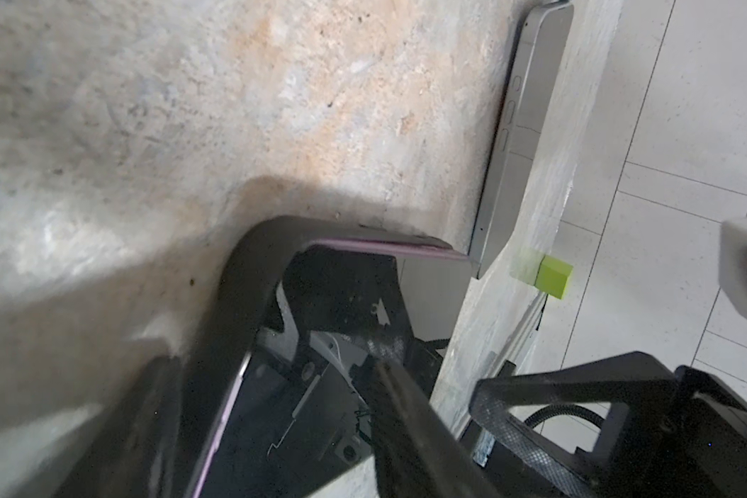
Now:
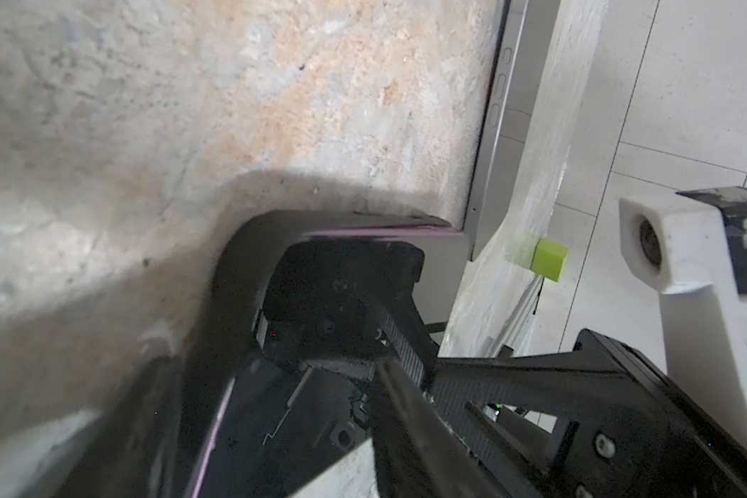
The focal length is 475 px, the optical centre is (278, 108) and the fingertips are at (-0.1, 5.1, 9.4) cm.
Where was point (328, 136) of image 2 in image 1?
[350, 165]
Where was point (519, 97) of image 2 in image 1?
[528, 116]
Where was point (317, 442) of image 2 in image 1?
[322, 455]
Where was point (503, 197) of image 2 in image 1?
[510, 216]
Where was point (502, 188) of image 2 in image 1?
[509, 207]
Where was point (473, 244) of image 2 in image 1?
[479, 263]
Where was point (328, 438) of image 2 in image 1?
[333, 452]
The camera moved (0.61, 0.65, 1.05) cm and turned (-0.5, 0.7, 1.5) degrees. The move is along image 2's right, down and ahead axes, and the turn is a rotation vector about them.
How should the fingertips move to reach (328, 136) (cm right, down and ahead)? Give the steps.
Same point in image 1: (350, 165)
Lens distortion: small, but non-square pixels can throw off triangulation
Estimated depth ≈ 12.5 cm
Right of the camera = (x - centre x) × depth / focal length = (328 - 278) × 12.5 / 475 = 1.3 cm
Down from the camera = (y - centre y) × depth / focal length = (136 - 108) × 12.5 / 475 = 0.7 cm
Offset = (right, down, depth) - fingertips = (1.3, 0.7, 12.5) - (-0.1, 5.1, 9.4) = (1.4, -4.4, 3.1) cm
Between the fingers? no
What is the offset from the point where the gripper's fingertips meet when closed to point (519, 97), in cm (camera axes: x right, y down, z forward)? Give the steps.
Same point in image 1: (528, 116)
Lens distortion: small, but non-square pixels can throw off triangulation
Estimated depth ≈ 24.9 cm
Right of the camera = (x - centre x) × depth / focal length = (519 - 278) × 24.9 / 475 = 12.6 cm
Down from the camera = (y - centre y) × depth / focal length = (97 - 108) × 24.9 / 475 = -0.6 cm
Offset = (right, down, depth) - fingertips = (12.6, -0.6, 24.9) - (-0.1, 5.1, 9.4) = (12.7, -5.7, 15.5) cm
Between the fingers? no
